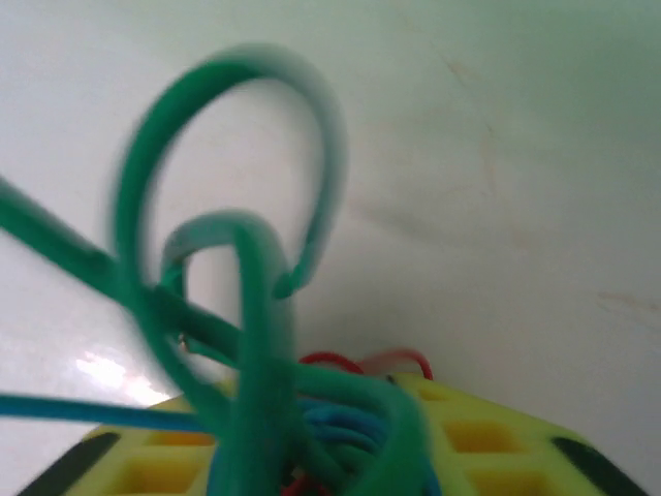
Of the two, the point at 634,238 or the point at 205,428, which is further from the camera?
the point at 634,238

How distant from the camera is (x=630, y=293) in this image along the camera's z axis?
0.09 meters

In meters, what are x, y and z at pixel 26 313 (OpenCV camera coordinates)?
(-0.074, 0.016, 0.098)

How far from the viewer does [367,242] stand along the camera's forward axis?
9.5cm

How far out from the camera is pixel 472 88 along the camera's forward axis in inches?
3.71

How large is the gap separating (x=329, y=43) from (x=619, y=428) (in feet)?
0.36

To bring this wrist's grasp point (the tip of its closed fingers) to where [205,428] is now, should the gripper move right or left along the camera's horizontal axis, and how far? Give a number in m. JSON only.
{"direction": "left", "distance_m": 0.023}

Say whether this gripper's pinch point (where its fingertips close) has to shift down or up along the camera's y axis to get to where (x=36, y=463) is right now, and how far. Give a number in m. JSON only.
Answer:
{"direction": "down", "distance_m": 0.019}

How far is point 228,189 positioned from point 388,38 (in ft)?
0.17

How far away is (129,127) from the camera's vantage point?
0.322ft

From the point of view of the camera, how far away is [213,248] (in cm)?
9.6

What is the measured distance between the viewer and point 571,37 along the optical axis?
9.3cm

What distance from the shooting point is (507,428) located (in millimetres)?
67

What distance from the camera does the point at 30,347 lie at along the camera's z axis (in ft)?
0.32

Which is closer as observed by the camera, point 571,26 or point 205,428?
point 205,428

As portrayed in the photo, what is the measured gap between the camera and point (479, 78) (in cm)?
9.4

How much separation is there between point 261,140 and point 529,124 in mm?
63

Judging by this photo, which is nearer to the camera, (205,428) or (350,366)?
(205,428)

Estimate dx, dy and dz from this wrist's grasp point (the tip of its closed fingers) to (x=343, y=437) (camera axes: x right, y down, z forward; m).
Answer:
(0.002, 0.005, -0.012)

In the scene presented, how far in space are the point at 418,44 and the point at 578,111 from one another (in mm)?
40

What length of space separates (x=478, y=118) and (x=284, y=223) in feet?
0.17

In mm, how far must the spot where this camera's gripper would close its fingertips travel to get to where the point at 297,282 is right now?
27

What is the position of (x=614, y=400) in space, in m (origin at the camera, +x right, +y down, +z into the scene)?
(0.065, 0.035, 0.091)

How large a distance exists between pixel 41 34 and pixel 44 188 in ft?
0.13

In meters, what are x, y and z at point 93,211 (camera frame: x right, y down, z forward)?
(-0.057, -0.009, 0.098)
